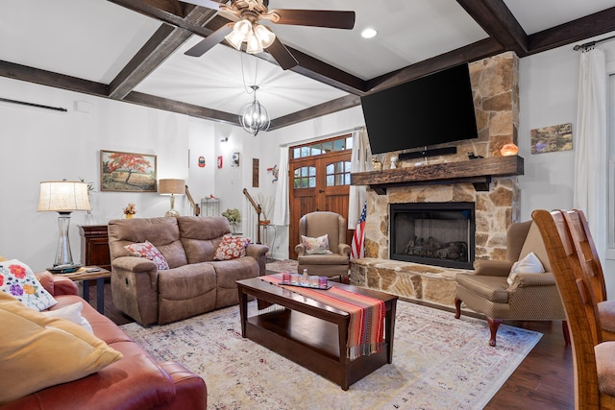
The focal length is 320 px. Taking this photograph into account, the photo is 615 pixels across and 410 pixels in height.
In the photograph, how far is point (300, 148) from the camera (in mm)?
6441

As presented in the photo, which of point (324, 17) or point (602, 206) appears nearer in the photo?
point (324, 17)

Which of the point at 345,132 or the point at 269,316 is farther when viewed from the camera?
the point at 345,132

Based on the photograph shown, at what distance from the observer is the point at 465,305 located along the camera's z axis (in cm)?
322

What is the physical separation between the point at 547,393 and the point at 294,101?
503cm

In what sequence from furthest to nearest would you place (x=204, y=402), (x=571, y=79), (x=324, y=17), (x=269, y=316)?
(x=571, y=79)
(x=269, y=316)
(x=324, y=17)
(x=204, y=402)

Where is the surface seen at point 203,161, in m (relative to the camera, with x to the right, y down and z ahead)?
(-2.34, -0.97, 7.27)

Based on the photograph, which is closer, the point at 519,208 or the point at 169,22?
the point at 169,22

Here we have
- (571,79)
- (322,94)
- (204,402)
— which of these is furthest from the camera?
(322,94)

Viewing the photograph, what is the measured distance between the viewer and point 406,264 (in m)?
4.21

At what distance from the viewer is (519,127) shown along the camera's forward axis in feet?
12.0

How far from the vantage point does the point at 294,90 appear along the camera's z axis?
5.13 m

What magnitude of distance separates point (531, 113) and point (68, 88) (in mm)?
6041

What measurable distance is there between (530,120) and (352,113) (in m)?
2.52

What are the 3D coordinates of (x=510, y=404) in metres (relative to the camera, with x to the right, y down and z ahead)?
(1.13, 1.11, 1.80)

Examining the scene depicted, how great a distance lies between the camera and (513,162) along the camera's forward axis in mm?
3293

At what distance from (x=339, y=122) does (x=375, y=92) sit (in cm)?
117

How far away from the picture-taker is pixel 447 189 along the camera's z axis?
4.04 metres

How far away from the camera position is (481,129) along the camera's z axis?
379 centimetres

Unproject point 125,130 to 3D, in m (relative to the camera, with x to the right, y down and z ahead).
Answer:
(-2.96, -1.22, 5.28)

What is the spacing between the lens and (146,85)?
4.99 m

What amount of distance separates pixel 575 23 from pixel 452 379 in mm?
3576

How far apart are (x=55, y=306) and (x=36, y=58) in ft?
12.2
